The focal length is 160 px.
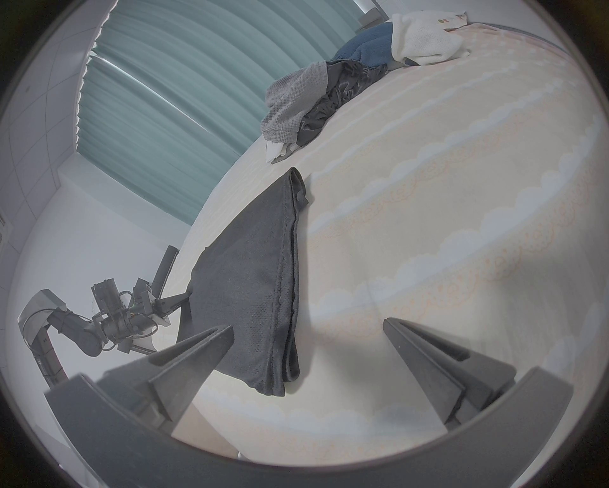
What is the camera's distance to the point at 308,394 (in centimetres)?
8.2

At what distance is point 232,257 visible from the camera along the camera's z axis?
20.8cm

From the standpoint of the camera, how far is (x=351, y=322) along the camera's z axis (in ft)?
0.296

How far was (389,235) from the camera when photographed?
0.326 ft

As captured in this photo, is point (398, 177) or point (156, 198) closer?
point (398, 177)

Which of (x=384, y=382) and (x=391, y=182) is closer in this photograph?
(x=384, y=382)

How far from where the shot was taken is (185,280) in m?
0.489

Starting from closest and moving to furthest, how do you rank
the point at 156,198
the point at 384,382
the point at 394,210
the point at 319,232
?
the point at 384,382
the point at 394,210
the point at 319,232
the point at 156,198

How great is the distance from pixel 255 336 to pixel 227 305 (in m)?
0.068

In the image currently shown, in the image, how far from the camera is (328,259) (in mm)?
126

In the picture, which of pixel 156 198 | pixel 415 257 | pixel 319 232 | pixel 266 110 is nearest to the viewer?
pixel 415 257

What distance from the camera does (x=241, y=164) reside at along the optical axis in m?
0.894

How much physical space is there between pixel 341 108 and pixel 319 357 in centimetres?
39.5

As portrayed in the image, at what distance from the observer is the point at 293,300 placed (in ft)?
0.392

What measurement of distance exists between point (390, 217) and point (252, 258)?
136mm

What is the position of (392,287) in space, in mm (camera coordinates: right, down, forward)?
(50, 24, 84)

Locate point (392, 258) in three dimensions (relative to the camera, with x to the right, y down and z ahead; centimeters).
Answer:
(5.4, 0.8, 9.2)

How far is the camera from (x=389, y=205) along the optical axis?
109 millimetres

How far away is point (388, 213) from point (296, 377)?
12.7cm

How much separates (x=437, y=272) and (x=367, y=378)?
0.066 meters

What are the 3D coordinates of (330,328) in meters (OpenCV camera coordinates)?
(0.017, 0.053, 0.097)

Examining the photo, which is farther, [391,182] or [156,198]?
[156,198]

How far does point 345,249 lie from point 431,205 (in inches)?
2.59
